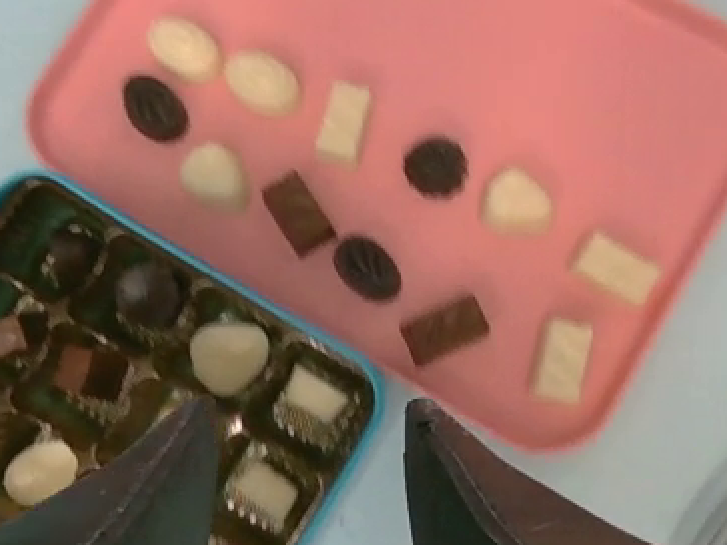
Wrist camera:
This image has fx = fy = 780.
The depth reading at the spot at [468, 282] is 362 mm.
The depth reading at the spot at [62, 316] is 328 mm.
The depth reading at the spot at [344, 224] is 367 mm.
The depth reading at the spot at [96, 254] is 331 mm.
